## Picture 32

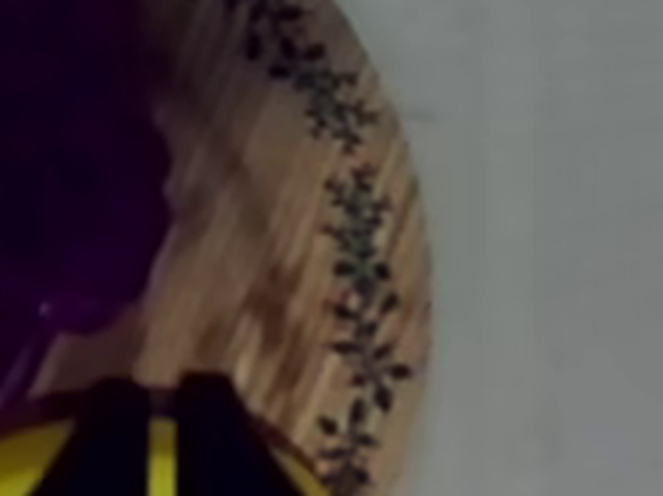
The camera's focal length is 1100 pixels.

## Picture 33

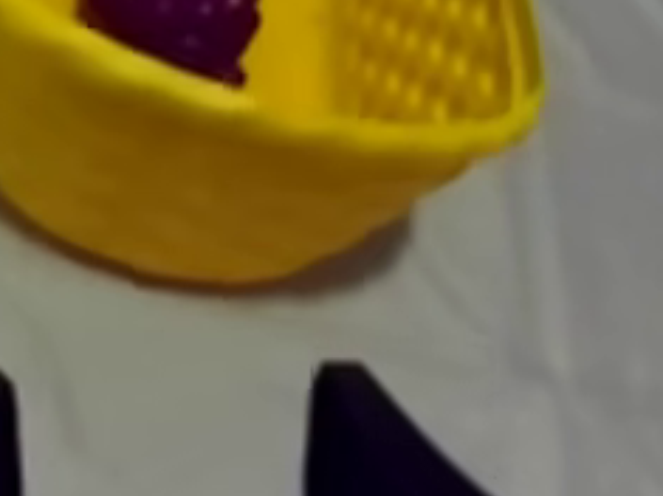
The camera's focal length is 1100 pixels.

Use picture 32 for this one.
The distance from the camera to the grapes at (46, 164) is 249 millimetres.
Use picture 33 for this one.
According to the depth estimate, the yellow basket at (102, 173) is 294 millimetres from the camera.
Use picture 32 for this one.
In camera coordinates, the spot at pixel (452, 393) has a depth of 358 millimetres.
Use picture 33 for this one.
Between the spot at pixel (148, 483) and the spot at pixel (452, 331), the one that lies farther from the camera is the spot at pixel (452, 331).
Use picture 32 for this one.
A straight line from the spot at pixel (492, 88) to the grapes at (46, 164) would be 153 millimetres long.
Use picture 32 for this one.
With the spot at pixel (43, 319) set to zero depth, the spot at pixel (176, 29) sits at 41 millimetres.
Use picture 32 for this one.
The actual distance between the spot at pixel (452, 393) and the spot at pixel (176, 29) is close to 149 millimetres.
